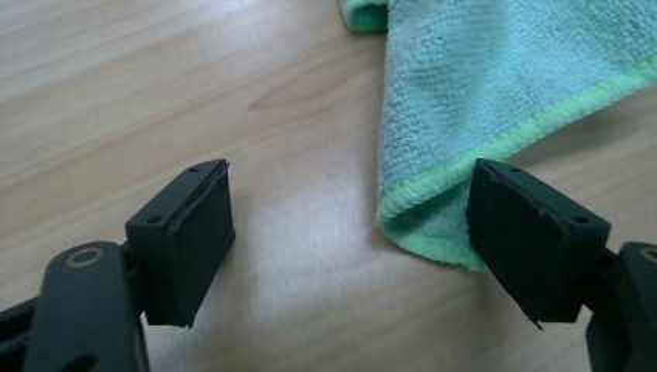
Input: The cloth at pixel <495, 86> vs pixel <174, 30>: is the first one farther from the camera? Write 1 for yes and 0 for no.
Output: 0
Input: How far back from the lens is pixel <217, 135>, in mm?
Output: 116 millimeters
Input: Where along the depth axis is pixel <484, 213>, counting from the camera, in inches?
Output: 3.4 inches
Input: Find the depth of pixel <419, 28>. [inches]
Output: 3.8 inches
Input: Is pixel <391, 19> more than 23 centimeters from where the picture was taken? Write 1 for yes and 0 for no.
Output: 0
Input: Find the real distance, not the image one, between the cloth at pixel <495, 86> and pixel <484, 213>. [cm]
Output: 4.9 centimeters
